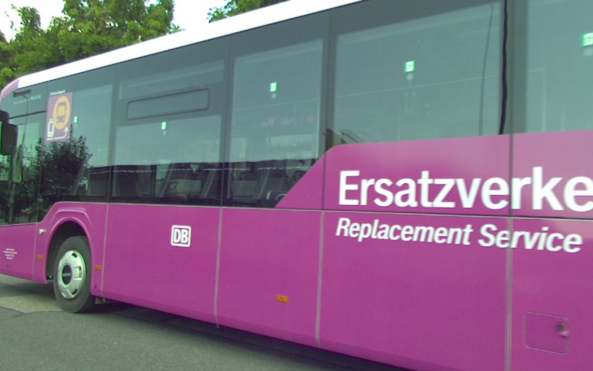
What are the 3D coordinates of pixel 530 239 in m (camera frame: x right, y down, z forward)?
(1.44, 0.32, 3.46)

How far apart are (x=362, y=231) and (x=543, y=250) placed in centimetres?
125

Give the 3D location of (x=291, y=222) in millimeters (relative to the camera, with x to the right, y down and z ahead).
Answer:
(-51, 299, 4587)

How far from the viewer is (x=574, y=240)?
3330mm

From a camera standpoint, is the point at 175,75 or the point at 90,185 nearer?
the point at 175,75

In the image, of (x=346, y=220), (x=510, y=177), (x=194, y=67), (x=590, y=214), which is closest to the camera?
(x=590, y=214)

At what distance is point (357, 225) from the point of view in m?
4.20

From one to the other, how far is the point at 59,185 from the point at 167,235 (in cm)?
294

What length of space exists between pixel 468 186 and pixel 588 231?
0.75m

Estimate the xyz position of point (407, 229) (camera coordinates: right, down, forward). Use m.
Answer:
(0.79, 0.30, 3.95)

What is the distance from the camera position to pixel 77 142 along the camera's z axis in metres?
7.58

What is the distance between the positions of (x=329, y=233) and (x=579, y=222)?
1.75m

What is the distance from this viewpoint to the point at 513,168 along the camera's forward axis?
356 cm

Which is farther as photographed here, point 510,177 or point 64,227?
point 64,227

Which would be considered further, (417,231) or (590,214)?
(417,231)

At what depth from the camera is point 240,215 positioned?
4.93 metres

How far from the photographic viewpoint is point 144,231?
5752 millimetres

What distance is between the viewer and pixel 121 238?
5.96 meters

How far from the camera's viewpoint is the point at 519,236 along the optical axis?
3.51m

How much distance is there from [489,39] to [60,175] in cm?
576

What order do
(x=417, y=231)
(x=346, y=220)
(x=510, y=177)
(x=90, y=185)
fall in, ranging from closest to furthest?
1. (x=510, y=177)
2. (x=417, y=231)
3. (x=346, y=220)
4. (x=90, y=185)

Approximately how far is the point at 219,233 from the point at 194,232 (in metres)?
0.35

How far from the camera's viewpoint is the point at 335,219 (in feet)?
14.2
